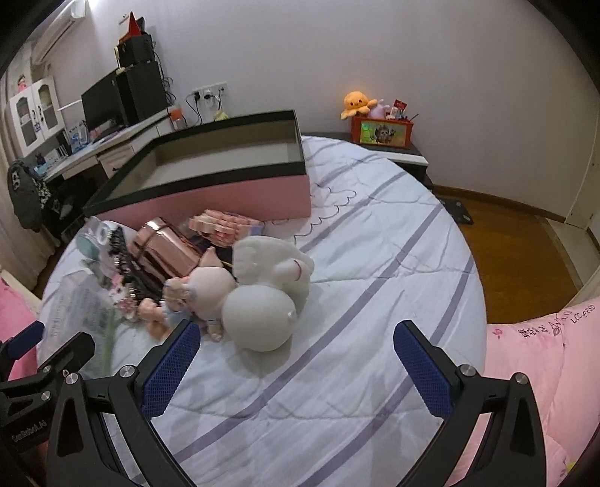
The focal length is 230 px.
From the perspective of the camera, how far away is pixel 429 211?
21.4cm

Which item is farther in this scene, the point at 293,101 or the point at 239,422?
the point at 293,101

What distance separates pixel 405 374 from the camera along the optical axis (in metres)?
0.11

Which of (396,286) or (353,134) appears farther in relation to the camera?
(353,134)

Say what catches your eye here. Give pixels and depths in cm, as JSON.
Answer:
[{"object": "striped white cover", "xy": [375, 281], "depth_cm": 16.3}, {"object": "small doll", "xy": [202, 288], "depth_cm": 13.7}, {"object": "white plush", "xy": [266, 295], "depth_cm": 12.5}, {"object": "rose-gold jar", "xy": [164, 251], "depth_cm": 14.6}]

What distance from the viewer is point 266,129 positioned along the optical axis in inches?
13.76

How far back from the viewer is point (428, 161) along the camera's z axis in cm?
125.4

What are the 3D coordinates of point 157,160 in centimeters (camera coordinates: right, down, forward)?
(-26.3, -18.5, 35.7)

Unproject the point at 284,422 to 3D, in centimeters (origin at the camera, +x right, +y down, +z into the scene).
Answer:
(-0.6, 9.1, 10.4)

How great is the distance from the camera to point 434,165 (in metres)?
1.27

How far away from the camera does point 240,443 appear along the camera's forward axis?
0.10 meters

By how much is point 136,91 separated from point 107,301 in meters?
1.32

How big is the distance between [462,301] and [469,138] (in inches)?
62.73

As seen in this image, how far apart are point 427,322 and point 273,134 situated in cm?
36.0

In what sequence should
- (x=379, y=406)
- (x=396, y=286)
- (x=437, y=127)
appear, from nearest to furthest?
(x=379, y=406) < (x=396, y=286) < (x=437, y=127)

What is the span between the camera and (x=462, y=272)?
0.16m

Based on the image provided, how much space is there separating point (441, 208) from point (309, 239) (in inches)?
6.39

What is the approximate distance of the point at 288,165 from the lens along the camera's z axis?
18.3cm
